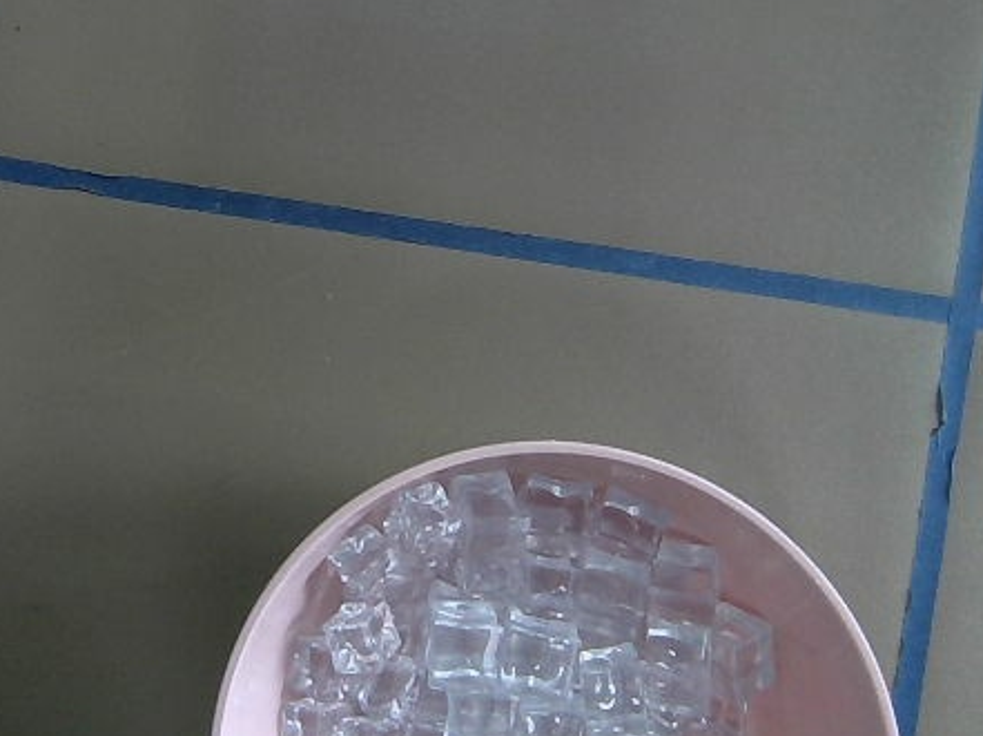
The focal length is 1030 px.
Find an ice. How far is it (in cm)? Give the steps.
Pixel: (536, 647)
Edges: (501, 647), (573, 663)
Size in pixels = sqrt((573 - 501)^2 + (663 - 647)^2) = 74 px
True size: about 2.4 cm
Depth = focal length * true size / size in pixels = 1030 * 2.4 / 74 = 33.4 cm
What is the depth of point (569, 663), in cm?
34.4
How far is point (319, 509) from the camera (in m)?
0.405
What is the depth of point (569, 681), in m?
0.343
